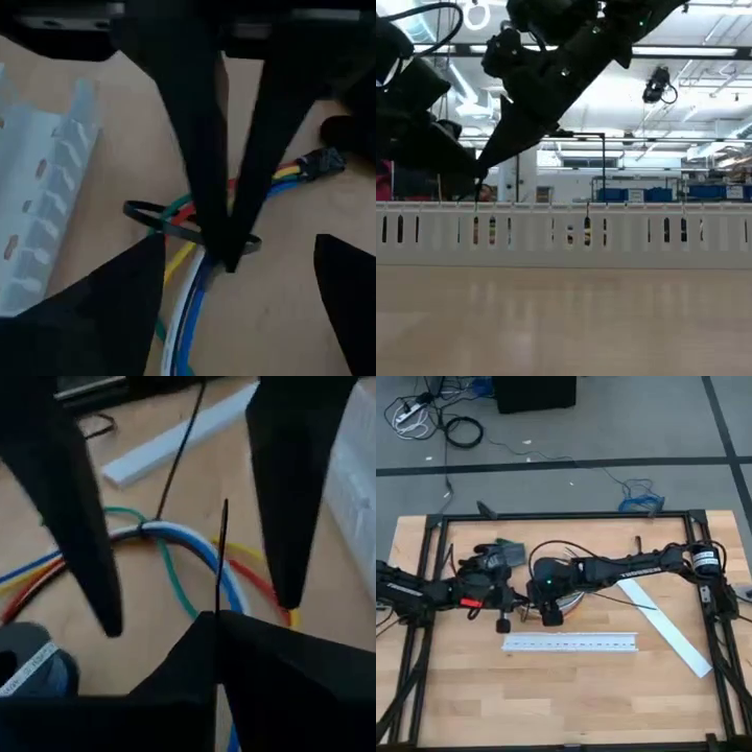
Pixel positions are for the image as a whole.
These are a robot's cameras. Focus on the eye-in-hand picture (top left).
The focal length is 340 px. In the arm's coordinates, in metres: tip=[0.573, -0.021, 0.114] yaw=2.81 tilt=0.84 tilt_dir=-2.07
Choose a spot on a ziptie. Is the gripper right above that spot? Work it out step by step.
Ziptie: at (149, 218)
Spot straight below the gripper: (232, 254)
Error right in the image ≈ -0.030 m
Error up in the image ≈ 0.043 m
Image right, in the arm's axes = (cos(yaw), sin(yaw)) = (cos(2.81), sin(2.81)) = (-0.946, 0.326)
Image up, in the arm's axes = (-sin(yaw), cos(yaw)) = (-0.326, -0.946)
Move = error right × image right + error up × image up = -0.030 × (-0.946, 0.326) + 0.043 × (-0.326, -0.946) = (0.014, -0.050) m
New position = tip + move = (0.573, -0.021) + (0.014, -0.050) = (0.587, -0.071) m
Distance to move = √(0.014² + (-0.050)²) = 0.052 m
Lined up (within 0.02 m)? 0.052 ≥ 0.02, so no
